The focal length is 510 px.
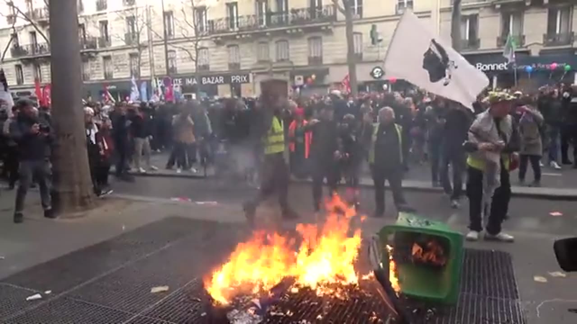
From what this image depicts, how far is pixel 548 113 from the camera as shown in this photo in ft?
37.8

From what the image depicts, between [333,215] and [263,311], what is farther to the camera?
[333,215]

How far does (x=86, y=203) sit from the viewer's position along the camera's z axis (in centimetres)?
826

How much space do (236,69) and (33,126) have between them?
2519 centimetres

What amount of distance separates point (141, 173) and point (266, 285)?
893 centimetres

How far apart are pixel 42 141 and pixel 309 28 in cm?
2541

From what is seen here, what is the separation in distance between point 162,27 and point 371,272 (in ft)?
123

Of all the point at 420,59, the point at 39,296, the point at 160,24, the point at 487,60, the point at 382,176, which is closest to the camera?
the point at 39,296

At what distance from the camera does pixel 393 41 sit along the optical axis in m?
5.94

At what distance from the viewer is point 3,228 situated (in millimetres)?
7520

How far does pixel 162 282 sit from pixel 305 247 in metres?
1.55

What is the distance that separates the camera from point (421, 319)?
4000 millimetres

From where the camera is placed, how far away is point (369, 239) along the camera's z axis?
241 inches

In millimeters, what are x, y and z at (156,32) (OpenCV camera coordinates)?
(-10364, -10222, 39812)

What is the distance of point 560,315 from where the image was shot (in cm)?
407

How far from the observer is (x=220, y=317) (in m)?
4.07

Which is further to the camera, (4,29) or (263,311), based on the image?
(4,29)

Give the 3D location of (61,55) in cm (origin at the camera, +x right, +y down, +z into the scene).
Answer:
(-354, -166, 788)

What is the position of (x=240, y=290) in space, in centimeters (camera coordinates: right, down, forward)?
(-43, 114, 450)

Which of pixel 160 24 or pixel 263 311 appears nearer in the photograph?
pixel 263 311

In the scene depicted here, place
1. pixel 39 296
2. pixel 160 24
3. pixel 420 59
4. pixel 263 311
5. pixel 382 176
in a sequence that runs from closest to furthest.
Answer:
1. pixel 263 311
2. pixel 39 296
3. pixel 420 59
4. pixel 382 176
5. pixel 160 24

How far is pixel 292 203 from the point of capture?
8703mm

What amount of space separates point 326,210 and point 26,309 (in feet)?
14.9
